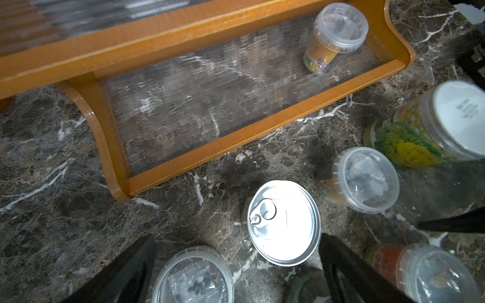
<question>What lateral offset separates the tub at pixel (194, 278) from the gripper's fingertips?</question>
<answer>It comes to 3.9 centimetres left.</answer>
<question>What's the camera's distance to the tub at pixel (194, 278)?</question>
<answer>15.0 centimetres, roughly.</answer>
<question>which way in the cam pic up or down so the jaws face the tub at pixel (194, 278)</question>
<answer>Down in the wrist-cam view.</answer>
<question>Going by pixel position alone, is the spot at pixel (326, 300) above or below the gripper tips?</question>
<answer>The spot at pixel (326, 300) appears below the gripper tips in the camera image.</answer>
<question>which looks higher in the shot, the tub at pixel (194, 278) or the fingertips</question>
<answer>In the shot, the fingertips appear higher than the tub at pixel (194, 278).</answer>
